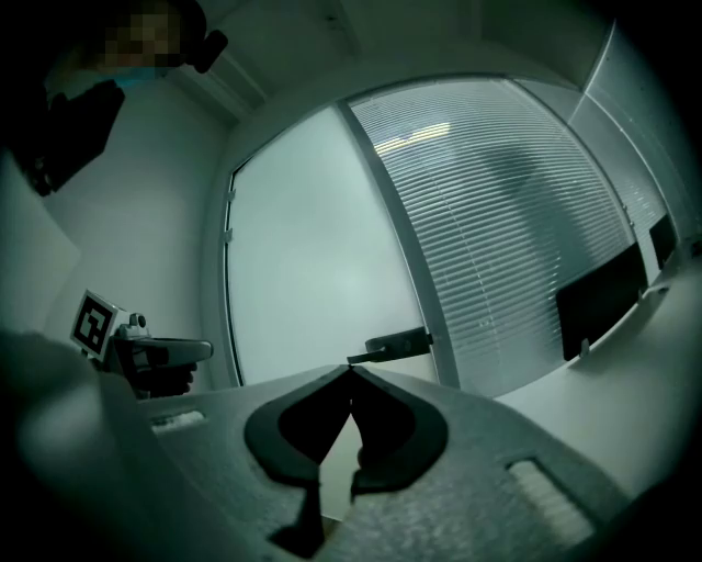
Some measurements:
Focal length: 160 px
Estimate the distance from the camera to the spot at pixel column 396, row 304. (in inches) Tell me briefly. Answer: Roughly 19.4 inches from the viewpoint.
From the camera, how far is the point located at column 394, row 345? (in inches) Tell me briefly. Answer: Maybe 16.4 inches.
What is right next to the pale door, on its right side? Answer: A glass panel with horizontal blinds is next to the door.
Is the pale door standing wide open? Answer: No, it is closed.
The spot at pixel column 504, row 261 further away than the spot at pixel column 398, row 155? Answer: No.
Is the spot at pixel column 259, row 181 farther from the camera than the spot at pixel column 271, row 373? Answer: Yes.
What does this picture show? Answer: A dim, green-tinted fisheye view over a gripper's black fingers shows a room with a pale door, a window with horizontal blinds, and part of a person at the upper left.
